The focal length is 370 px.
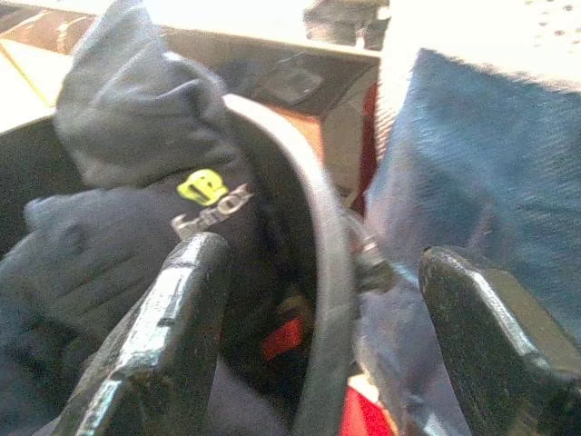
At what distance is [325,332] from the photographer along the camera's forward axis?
0.123 meters

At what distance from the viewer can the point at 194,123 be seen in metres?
0.205

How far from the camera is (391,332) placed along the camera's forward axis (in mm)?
510

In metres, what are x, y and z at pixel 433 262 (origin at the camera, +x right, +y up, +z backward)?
(0.036, -0.012, -0.095)

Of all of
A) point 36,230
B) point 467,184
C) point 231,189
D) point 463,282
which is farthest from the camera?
point 467,184

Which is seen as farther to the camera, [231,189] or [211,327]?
[231,189]

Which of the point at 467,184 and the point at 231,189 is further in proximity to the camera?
the point at 467,184

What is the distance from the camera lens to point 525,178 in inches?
9.27

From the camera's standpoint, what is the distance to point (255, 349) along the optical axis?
24.2cm

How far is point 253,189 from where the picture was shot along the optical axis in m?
0.215

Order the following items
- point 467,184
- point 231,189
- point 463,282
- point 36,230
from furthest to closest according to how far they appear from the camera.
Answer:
point 467,184 > point 231,189 > point 36,230 > point 463,282

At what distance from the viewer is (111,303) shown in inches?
6.52

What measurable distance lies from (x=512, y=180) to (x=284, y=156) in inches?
6.14

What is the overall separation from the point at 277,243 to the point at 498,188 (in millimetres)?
156

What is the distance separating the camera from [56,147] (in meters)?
0.257

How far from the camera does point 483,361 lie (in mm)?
70

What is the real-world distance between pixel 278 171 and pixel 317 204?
0.148 feet

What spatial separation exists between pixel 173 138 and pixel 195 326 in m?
0.160

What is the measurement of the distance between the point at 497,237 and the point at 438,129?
9.1 cm

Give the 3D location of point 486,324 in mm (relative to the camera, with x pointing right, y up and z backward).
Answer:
(36, -20, -69)

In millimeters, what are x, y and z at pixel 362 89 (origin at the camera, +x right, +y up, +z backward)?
(73, 134, -392)

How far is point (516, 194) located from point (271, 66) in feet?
1.088

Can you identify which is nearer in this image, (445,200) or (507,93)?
(507,93)
